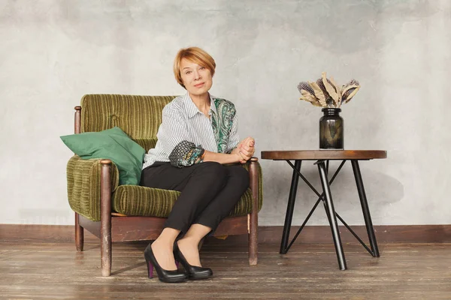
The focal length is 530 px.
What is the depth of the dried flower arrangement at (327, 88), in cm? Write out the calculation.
Edges: (298, 83), (352, 97)
True size: about 29.3 cm
Size in pixels = sqrt((352 - 298)^2 + (97 - 83)^2) = 56 px
Depth = focal length * true size / size in pixels = 530 * 29.3 / 56 = 277.3 cm
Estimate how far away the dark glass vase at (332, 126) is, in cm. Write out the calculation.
Edges: (331, 107), (331, 149)
True size: about 21.5 cm
Size in pixels = 149 - 107 = 42 px
Depth = focal length * true size / size in pixels = 530 * 21.5 / 42 = 271.3 cm
